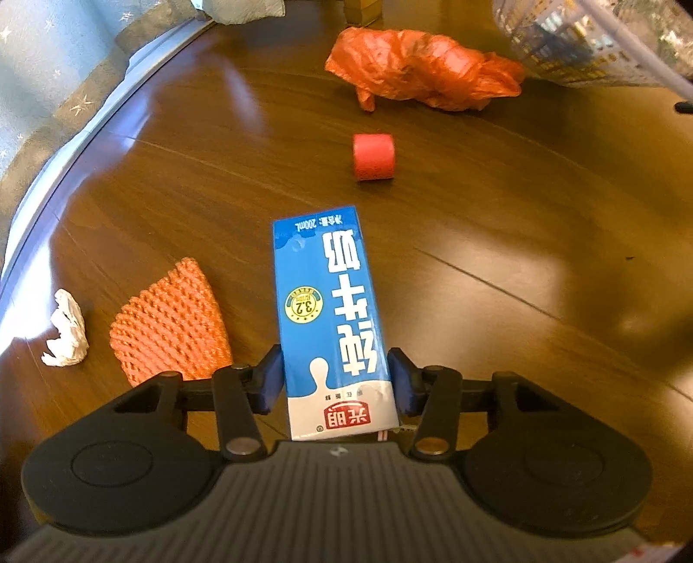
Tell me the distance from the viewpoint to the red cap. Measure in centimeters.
Approximately 20.2 centimeters.
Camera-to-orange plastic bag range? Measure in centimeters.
Approximately 20.6 centimeters.
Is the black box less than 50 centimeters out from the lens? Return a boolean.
Not found.
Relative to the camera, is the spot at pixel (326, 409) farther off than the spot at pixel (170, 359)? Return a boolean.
False
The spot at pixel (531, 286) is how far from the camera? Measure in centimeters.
Approximately 18.3 centimeters.
